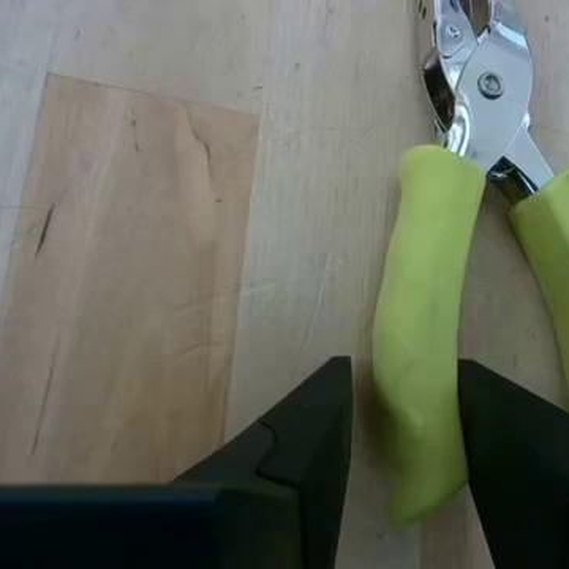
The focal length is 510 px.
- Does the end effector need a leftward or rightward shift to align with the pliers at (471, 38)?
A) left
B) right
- B
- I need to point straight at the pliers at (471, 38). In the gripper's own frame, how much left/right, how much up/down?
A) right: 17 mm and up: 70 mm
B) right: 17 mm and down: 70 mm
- A
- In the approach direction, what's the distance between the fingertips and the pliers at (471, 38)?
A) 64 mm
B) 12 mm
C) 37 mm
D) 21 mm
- C
